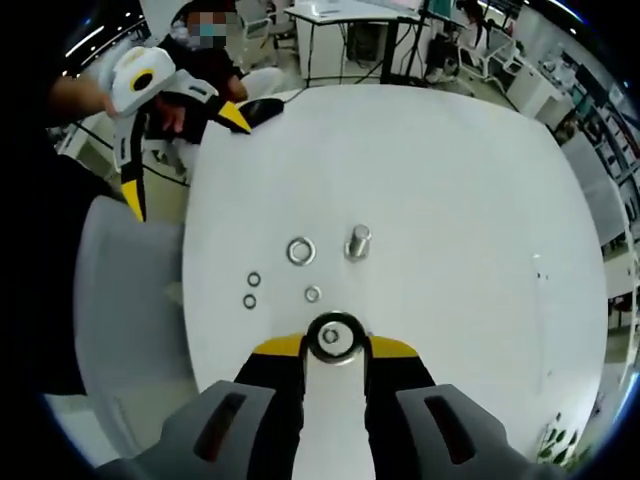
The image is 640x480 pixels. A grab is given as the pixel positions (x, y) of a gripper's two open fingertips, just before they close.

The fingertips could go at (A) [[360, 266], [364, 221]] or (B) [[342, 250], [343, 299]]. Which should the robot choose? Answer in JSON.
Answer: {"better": "A", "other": "finger_hits_object"}

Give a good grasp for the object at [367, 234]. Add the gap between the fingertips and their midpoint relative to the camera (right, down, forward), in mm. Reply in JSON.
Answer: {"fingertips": [[354, 266], [360, 220]], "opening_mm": 51, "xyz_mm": [32, -2, 224]}

